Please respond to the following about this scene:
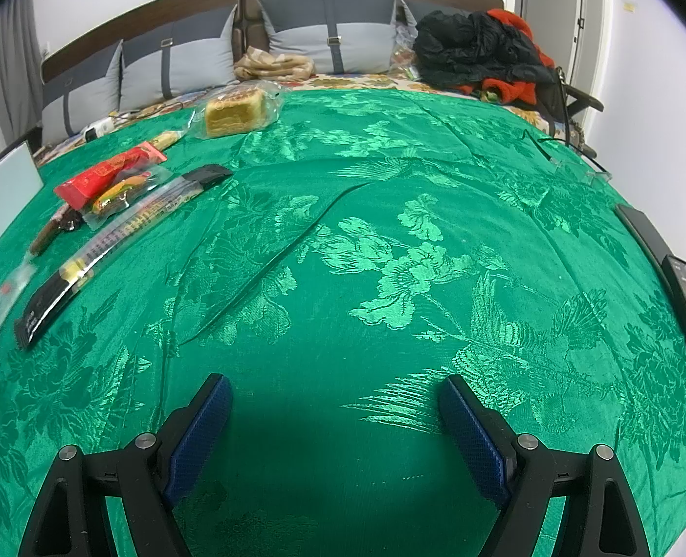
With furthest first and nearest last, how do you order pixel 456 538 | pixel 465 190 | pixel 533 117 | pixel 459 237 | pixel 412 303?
pixel 533 117
pixel 465 190
pixel 459 237
pixel 412 303
pixel 456 538

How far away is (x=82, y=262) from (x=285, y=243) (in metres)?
0.15

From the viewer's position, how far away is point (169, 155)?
29.5 cm

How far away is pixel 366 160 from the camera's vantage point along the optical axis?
0.825 feet

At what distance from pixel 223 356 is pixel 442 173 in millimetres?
221

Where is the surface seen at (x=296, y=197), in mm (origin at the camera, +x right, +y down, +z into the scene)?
(-33, -58, 209)

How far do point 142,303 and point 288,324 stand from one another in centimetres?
8.9

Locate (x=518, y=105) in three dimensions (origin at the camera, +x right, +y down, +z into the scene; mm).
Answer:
(642, -642, 831)

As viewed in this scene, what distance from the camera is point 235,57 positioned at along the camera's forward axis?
986 mm

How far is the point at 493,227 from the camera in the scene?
0.19 metres

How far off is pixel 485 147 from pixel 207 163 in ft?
1.00

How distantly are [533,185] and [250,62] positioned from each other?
45.89 inches

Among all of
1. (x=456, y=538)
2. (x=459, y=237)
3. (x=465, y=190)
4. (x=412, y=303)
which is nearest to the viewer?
(x=456, y=538)

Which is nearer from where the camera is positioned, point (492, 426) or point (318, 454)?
point (492, 426)

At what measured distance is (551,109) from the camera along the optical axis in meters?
0.81

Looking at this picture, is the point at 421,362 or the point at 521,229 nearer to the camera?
the point at 421,362

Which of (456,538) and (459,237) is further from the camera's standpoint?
(459,237)

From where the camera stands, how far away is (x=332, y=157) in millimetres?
256

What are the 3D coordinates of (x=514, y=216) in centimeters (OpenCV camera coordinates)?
(13.2, -4.9, 20.2)

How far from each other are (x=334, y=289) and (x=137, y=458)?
117 millimetres

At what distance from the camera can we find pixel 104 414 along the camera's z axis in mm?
98

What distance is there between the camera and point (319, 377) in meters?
0.12

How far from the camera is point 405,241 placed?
0.581ft
